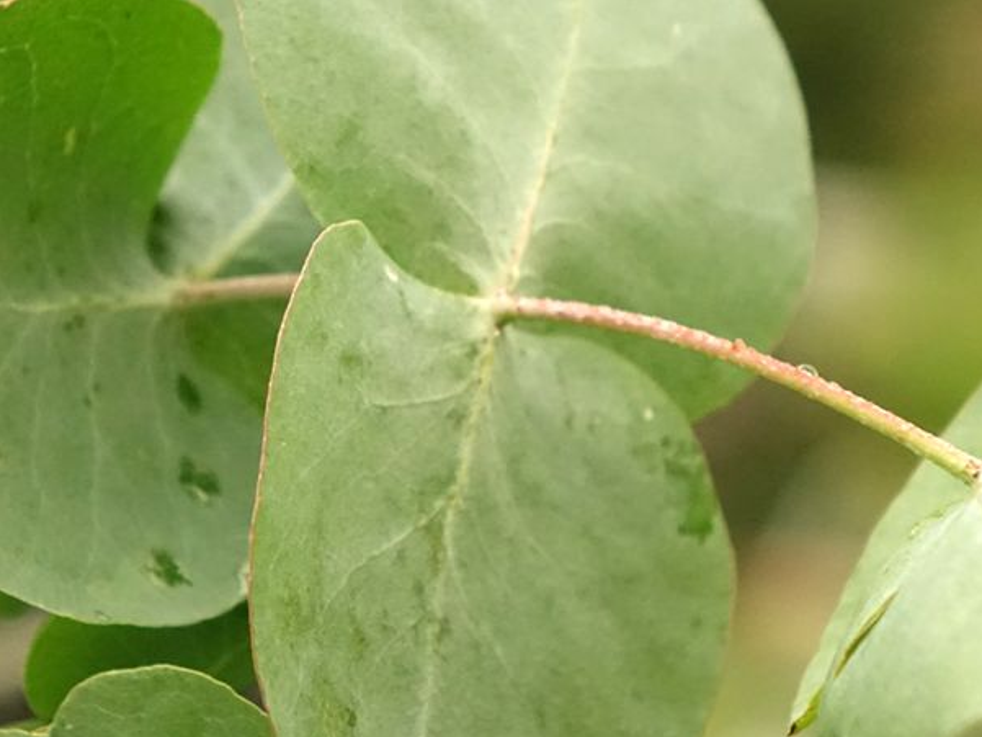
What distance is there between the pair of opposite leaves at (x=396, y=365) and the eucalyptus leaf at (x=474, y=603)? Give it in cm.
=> 1.5 cm
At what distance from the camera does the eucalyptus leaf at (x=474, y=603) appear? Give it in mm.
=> 169 mm
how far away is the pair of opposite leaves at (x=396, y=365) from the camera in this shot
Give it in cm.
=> 16.6 cm
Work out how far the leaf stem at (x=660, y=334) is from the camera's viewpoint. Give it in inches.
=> 6.7 in
